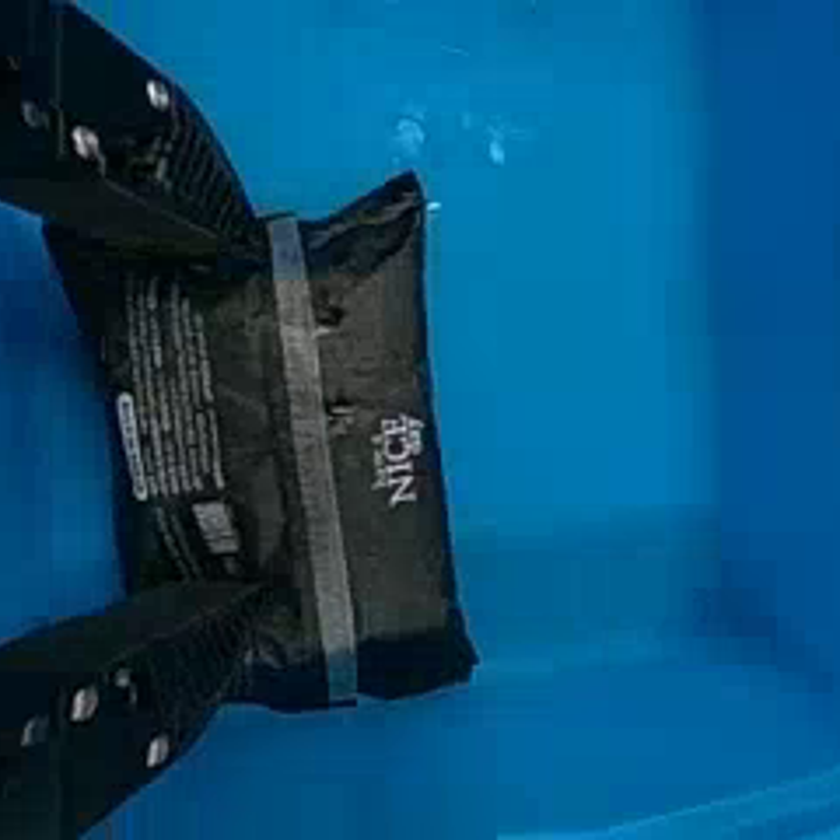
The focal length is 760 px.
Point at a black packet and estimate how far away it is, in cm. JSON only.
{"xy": [260, 344], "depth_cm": 17.1}
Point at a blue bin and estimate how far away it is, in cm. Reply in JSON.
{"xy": [694, 362], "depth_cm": 23.9}
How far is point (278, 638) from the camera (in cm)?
17.9
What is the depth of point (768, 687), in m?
0.21
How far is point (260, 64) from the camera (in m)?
0.20
